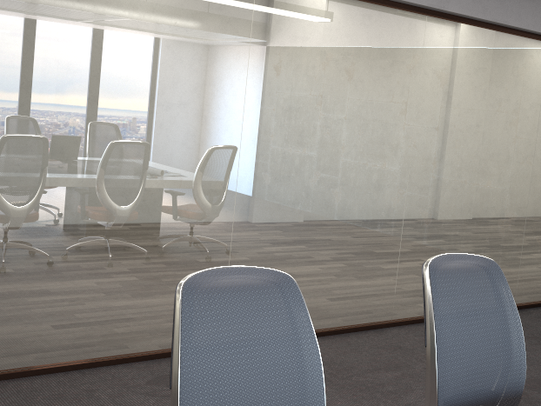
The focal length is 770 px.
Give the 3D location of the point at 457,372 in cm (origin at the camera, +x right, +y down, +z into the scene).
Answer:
(63, 57, 258)

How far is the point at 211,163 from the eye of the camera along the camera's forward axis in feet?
15.8

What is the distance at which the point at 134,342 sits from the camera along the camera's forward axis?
4712mm

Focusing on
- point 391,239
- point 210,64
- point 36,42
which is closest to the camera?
point 36,42

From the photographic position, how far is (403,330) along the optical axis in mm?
5916

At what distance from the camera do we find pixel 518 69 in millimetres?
6415

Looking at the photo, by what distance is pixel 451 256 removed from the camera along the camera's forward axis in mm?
2750

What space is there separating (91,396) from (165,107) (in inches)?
65.8

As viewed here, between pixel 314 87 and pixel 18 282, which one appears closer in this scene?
pixel 18 282

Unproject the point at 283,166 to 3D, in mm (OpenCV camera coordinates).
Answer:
(91, -245, 5145)

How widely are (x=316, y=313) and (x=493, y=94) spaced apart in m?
2.39

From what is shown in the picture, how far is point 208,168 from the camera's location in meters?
4.81

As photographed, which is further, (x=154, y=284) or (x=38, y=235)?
(x=154, y=284)

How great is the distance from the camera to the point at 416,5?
554 cm

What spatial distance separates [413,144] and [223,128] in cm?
170

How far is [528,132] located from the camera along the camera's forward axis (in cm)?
662

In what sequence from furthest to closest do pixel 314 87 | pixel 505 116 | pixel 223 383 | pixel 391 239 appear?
pixel 505 116 > pixel 391 239 > pixel 314 87 > pixel 223 383

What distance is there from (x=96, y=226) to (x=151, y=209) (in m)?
0.35

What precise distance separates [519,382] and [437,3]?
11.5ft

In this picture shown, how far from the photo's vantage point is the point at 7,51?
400cm

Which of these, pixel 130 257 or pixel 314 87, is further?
pixel 314 87

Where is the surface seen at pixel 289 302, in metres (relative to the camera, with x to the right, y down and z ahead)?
(0.05, 0.28, 2.22)

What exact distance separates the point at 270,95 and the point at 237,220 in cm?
84
